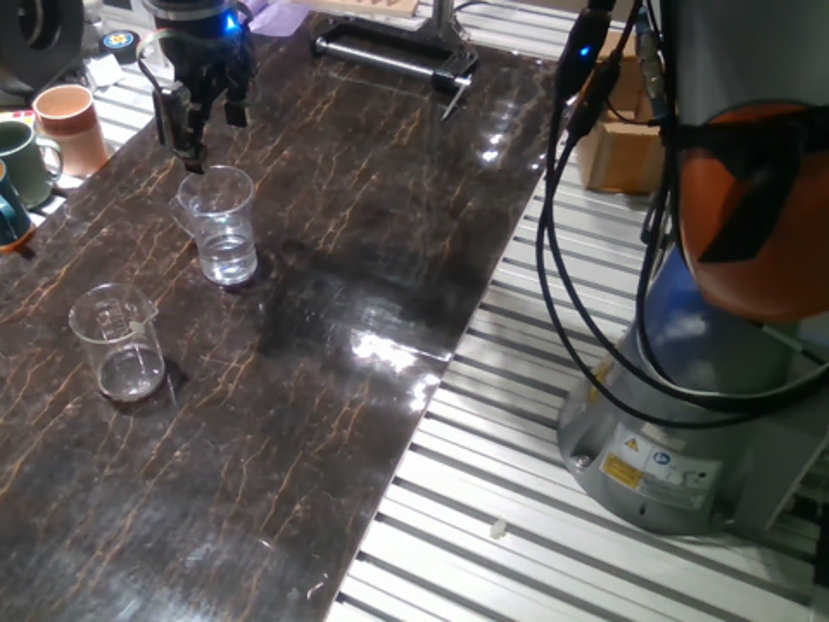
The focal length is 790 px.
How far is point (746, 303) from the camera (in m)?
0.504
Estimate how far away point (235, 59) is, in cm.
83.0
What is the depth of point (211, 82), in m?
0.752
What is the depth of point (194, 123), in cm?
76.4
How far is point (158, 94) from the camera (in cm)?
72.7
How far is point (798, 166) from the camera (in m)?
0.459
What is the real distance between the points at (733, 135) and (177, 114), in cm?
46.4
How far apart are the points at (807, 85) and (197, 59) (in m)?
0.484
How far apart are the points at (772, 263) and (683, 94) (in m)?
0.118
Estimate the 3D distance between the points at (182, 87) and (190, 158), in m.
0.074
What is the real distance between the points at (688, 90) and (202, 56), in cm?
41.5
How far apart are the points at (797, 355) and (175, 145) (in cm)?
54.2
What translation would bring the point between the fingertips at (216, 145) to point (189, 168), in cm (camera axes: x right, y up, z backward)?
-2.2, -3.1, 4.0
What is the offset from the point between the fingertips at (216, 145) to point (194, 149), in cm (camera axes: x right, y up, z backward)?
-1.5, -1.4, 5.3
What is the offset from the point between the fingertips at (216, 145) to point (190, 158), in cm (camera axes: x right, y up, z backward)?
-1.9, -2.3, 5.2
